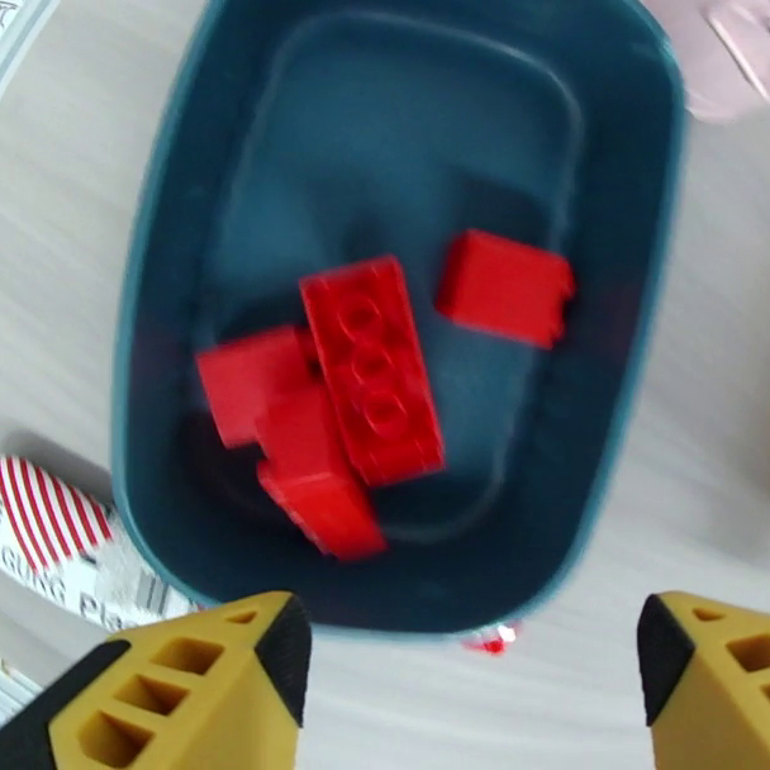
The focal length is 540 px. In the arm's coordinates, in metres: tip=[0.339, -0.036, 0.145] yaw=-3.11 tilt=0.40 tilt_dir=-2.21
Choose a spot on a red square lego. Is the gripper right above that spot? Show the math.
Red square lego: at (248, 372)
Spot straight below the gripper: (391, 466)
Error right in the picture ≈ -0.048 m
Error up in the picture ≈ 0.035 m
Picture right, in the arm's axes = (cos(yaw), sin(yaw)) = (cos(-3.11), sin(-3.11)) = (-1.000, -0.032)
Picture up, in the arm's axes = (-sin(yaw), cos(yaw)) = (0.032, -1.000)
Move = error right × picture right + error up × picture up = -0.048 × (-1.000, -0.032) + 0.035 × (0.032, -1.000) = (0.049, -0.033) m
Target = tip + move = (0.339, -0.036) + (0.049, -0.033) = (0.388, -0.069) m
Distance to move = √(0.049² + (-0.033)²) = 0.059 m
Lined up (within 0.02 m)? 0.059 ≥ 0.02, so no
